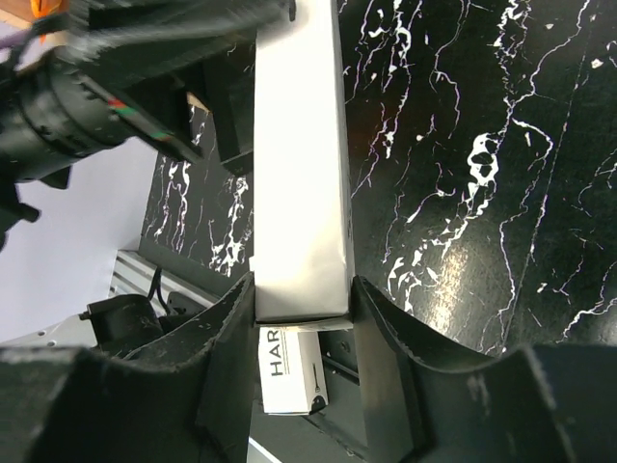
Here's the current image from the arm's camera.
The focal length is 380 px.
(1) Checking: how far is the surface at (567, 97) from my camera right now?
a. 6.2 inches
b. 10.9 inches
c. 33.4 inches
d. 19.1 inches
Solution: b. 10.9 inches
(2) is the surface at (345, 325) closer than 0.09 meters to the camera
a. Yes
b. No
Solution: b. No
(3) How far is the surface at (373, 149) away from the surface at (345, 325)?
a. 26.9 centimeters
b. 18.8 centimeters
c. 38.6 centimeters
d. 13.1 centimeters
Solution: a. 26.9 centimeters
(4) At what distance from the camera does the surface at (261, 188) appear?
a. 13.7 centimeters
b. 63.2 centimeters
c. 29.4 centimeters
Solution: a. 13.7 centimeters
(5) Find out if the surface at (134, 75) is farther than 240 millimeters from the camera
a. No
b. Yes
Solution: a. No
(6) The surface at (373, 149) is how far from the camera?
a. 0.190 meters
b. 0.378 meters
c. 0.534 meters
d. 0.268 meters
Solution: b. 0.378 meters
